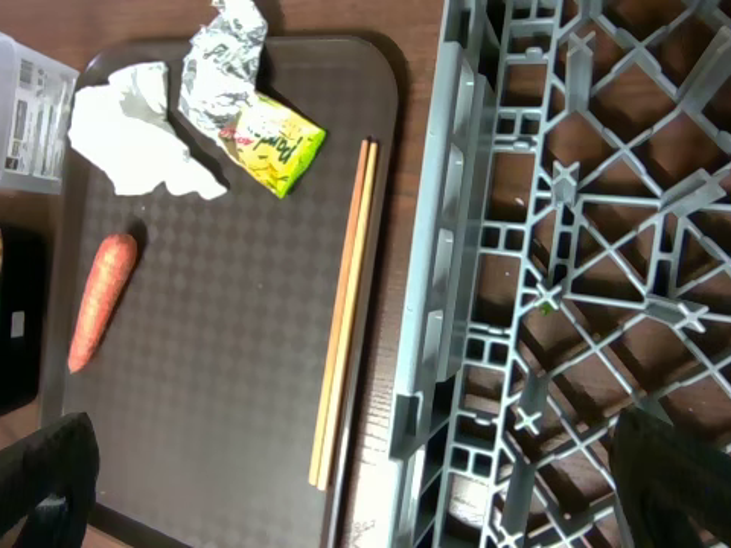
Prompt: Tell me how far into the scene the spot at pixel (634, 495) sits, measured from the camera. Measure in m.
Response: roughly 0.087 m

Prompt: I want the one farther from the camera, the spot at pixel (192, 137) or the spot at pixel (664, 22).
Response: the spot at pixel (192, 137)

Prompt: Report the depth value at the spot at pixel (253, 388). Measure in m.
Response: roughly 0.366 m

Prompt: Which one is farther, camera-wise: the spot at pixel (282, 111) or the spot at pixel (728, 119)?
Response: the spot at pixel (282, 111)

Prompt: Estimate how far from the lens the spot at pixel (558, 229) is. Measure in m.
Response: roughly 0.277 m

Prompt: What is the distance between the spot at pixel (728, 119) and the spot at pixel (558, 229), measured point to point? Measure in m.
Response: roughly 0.100 m

